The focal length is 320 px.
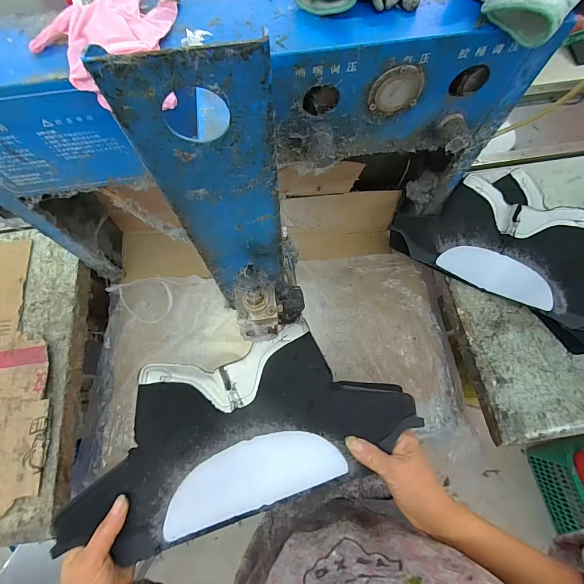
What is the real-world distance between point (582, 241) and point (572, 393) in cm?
25.0

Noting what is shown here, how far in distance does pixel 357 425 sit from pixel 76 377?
1.549 feet

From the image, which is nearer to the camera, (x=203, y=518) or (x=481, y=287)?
(x=203, y=518)

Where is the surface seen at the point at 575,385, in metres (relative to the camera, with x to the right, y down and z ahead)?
(0.463, 0.148, 0.562)

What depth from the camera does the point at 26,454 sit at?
19.62 inches

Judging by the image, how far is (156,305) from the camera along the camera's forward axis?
652mm

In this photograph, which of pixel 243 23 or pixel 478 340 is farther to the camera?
pixel 478 340

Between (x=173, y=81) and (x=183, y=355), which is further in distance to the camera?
(x=183, y=355)

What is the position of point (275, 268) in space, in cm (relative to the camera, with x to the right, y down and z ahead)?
(-1.4, -2.0, 26.4)

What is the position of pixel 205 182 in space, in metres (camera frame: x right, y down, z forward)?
(-0.043, -0.054, 0.154)

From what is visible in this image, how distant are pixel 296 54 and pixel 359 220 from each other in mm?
435

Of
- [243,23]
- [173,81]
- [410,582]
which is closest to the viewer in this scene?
[173,81]

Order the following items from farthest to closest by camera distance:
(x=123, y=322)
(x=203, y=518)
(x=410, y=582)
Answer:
(x=123, y=322) → (x=203, y=518) → (x=410, y=582)

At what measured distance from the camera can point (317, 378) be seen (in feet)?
1.328

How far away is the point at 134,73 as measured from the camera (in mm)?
98

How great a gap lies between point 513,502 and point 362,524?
1077 millimetres

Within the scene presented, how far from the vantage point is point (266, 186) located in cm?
16.3

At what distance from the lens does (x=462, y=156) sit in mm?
464

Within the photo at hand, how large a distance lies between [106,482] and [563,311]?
0.677 meters

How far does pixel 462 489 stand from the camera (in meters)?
1.152

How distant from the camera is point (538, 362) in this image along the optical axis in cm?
57.6

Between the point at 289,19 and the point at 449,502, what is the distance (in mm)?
498

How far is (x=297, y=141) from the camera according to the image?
1.262 ft
